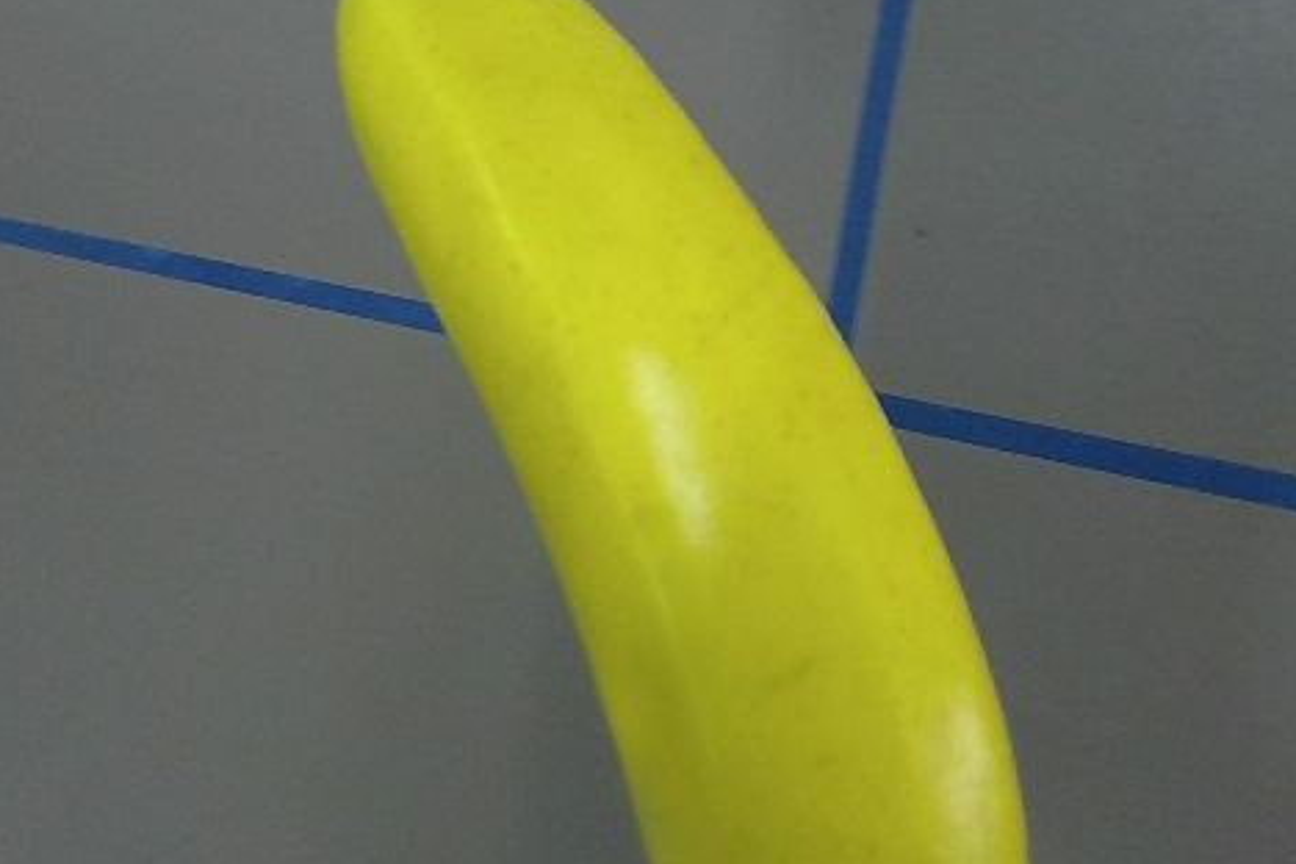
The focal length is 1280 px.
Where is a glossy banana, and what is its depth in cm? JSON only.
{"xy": [768, 607], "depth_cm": 13.2}
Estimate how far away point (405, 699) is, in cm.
44.3
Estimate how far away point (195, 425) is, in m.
0.479
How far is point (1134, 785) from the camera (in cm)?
37.1
